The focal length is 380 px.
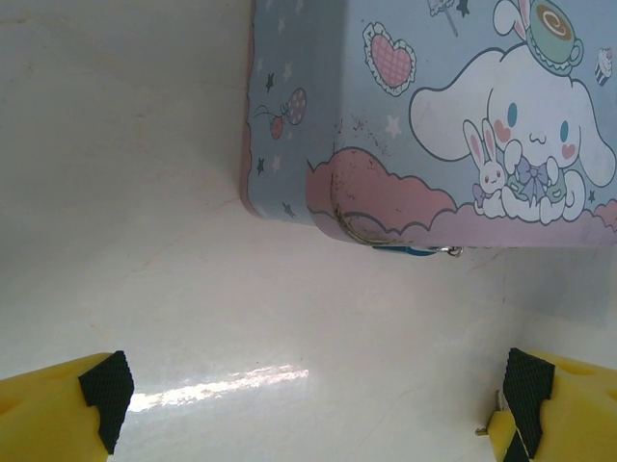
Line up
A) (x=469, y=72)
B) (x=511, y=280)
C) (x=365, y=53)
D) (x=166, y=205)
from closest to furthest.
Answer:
(x=365, y=53)
(x=469, y=72)
(x=166, y=205)
(x=511, y=280)

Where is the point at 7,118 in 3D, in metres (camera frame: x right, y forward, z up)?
(-0.097, 0.120, 0.035)

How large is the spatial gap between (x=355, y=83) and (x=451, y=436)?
244mm

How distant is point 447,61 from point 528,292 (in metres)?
0.228

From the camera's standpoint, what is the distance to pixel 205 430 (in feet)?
0.530

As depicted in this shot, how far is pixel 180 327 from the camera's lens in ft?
0.501

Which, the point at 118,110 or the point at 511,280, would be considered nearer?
the point at 118,110

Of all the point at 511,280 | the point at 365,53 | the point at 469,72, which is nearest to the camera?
the point at 365,53

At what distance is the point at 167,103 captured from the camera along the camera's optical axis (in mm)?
143

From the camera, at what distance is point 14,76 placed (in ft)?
0.394

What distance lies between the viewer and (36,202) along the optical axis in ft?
0.411

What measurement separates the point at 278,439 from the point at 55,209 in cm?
13.9

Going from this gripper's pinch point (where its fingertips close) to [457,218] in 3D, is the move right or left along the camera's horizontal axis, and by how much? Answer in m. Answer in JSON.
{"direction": "right", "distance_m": 0.045}

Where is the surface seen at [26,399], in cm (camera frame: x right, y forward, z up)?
(-5.3, 7.0, -3.2)

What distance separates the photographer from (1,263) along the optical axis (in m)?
0.122

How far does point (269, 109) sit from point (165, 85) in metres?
0.043

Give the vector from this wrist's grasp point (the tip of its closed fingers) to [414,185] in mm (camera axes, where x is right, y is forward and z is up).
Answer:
(28, 16, 47)

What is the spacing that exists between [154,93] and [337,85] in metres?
0.081

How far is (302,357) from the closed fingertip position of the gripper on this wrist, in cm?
9.4

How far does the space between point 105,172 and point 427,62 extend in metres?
0.114

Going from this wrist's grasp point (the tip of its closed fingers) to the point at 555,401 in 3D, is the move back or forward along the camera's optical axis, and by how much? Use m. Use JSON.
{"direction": "back", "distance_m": 0.018}

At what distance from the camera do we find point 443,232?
0.117m

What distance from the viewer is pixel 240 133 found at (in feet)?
0.522

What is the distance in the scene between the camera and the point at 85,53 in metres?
0.129

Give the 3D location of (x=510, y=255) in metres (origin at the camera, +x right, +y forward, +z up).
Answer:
(0.140, 0.263, -0.019)
